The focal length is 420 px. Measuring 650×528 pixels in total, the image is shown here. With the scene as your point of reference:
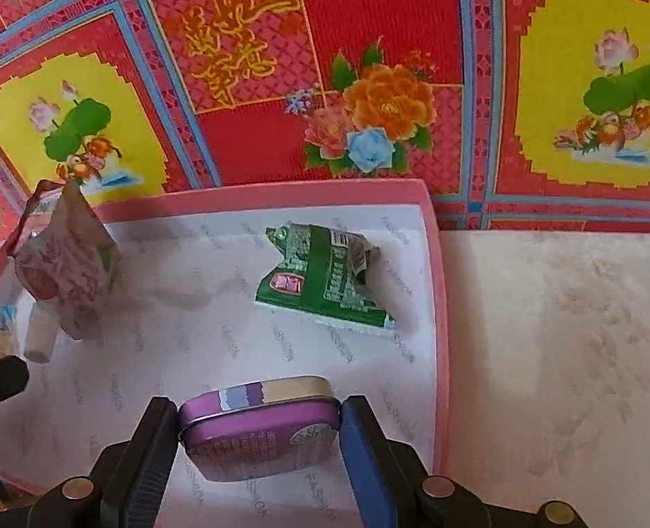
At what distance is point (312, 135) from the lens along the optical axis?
0.201 m

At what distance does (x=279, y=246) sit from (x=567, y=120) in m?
0.156

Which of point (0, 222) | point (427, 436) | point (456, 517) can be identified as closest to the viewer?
point (456, 517)

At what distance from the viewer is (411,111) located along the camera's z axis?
0.611 feet

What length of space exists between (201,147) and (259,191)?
40 millimetres

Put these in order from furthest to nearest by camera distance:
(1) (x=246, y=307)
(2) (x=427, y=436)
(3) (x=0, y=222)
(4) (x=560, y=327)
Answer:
(3) (x=0, y=222)
(1) (x=246, y=307)
(4) (x=560, y=327)
(2) (x=427, y=436)

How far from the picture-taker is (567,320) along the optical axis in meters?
0.175

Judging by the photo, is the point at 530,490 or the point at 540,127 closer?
the point at 530,490

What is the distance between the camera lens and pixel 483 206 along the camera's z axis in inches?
8.75

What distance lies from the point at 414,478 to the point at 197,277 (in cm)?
17.5

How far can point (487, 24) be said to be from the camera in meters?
0.148

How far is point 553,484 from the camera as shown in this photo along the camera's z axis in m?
0.129

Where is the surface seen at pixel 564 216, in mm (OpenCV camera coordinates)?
(140, -29, 217)

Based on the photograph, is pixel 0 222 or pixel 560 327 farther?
pixel 0 222

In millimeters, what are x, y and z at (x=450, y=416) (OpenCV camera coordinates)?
(52, 59, 157)

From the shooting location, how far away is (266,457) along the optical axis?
0.116m

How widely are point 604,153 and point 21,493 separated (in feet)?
1.077

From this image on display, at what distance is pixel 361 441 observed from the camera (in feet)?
0.311

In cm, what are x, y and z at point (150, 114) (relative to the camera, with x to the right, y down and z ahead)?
(-8.6, -7.8, 19.4)

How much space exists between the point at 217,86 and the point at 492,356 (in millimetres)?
174

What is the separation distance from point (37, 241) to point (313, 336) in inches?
5.50

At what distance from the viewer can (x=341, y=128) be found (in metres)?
0.197

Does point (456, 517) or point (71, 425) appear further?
point (71, 425)
